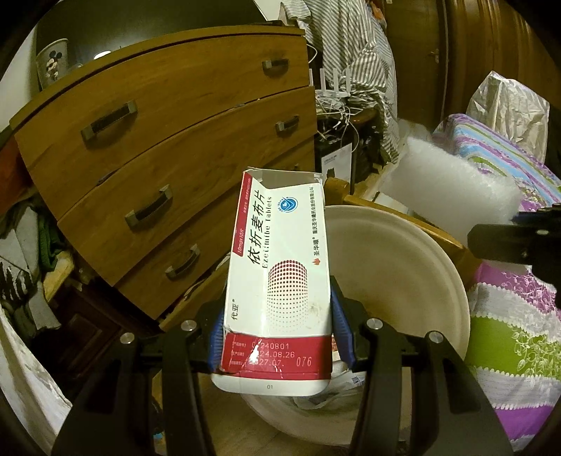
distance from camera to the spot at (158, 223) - 0.39m
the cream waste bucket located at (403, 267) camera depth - 0.24m
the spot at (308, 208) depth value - 0.13m
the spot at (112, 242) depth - 0.31m
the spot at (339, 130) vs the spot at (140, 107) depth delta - 0.57m
